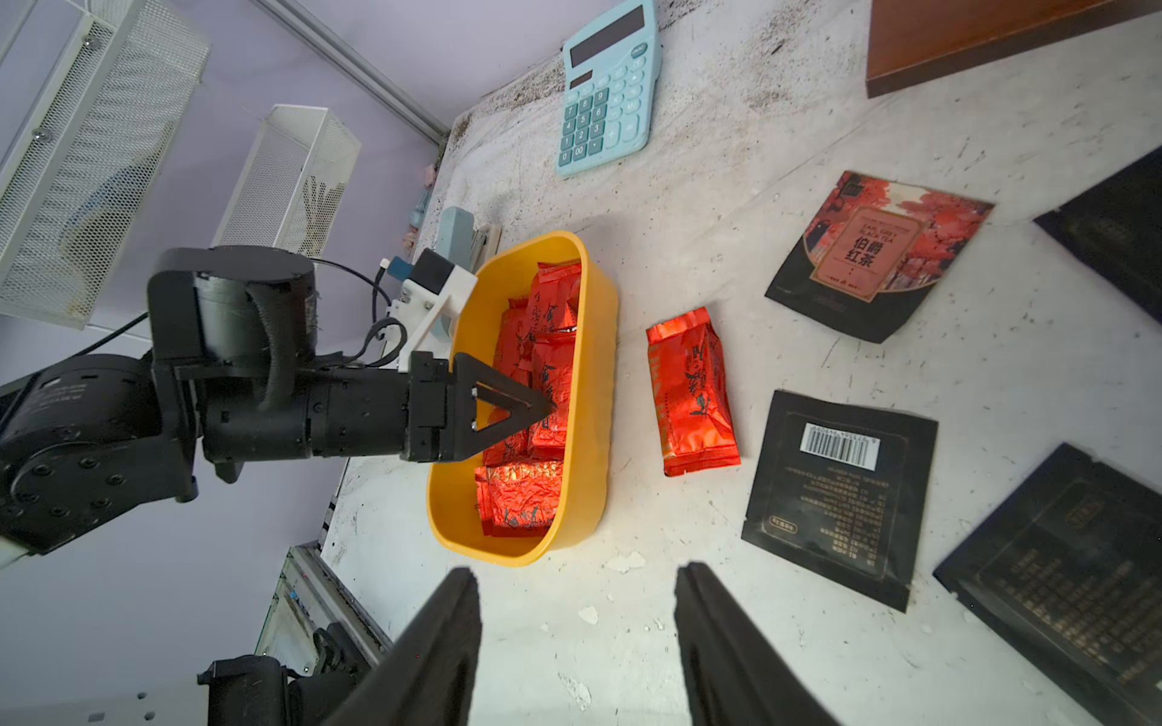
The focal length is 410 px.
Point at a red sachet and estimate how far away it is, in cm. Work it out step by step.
Position in the image: (690, 389)
Edges: (678, 317), (703, 469)
Apparent size = √((703 − 678)² + (469 − 317)²) = 154 px
True size ≈ 10.5 cm
Distance = focal length × true size / apparent size = 410 × 10.5 / 154 = 28.0 cm
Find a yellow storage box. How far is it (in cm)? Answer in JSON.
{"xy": [596, 377], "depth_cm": 30.3}
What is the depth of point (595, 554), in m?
0.31
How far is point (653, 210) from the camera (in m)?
0.37
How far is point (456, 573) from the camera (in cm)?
8.9
